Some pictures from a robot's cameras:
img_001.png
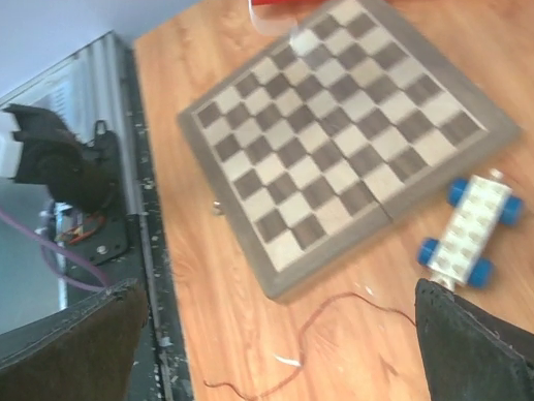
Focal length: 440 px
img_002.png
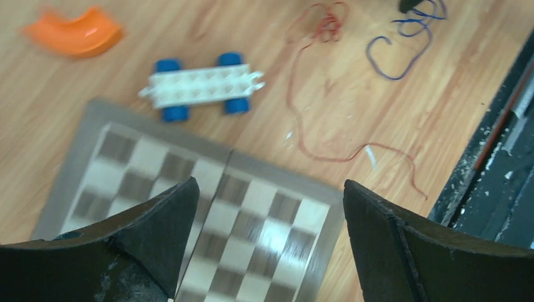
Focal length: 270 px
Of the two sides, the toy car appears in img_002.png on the left.
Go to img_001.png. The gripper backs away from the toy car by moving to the left.
